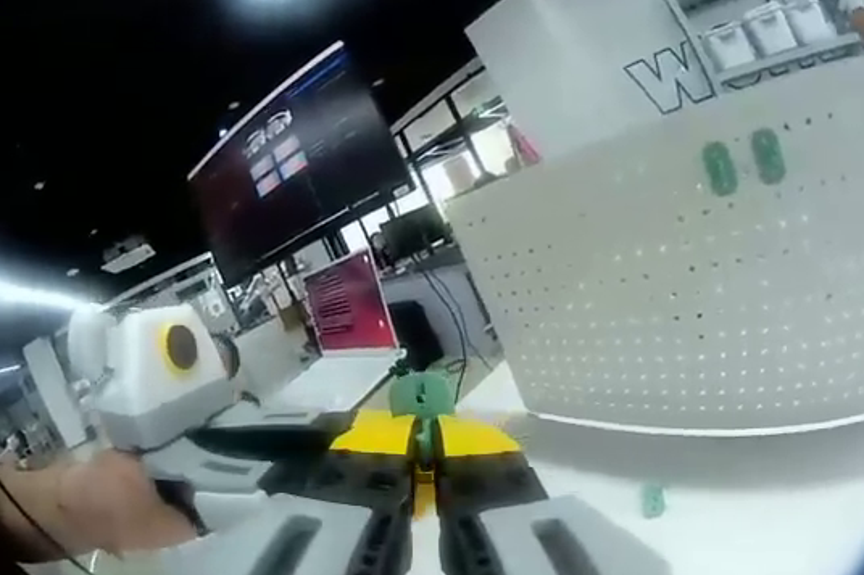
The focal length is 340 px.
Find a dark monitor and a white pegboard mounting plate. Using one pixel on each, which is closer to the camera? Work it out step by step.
Dark monitor: pixel (411, 232), depth ~ 324.5 cm
White pegboard mounting plate: pixel (660, 305), depth ~ 28.5 cm
Depths: 28.5 < 324.5
Closer: white pegboard mounting plate
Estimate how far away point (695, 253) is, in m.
0.240
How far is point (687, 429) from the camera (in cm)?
28.8
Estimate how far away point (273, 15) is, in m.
1.672
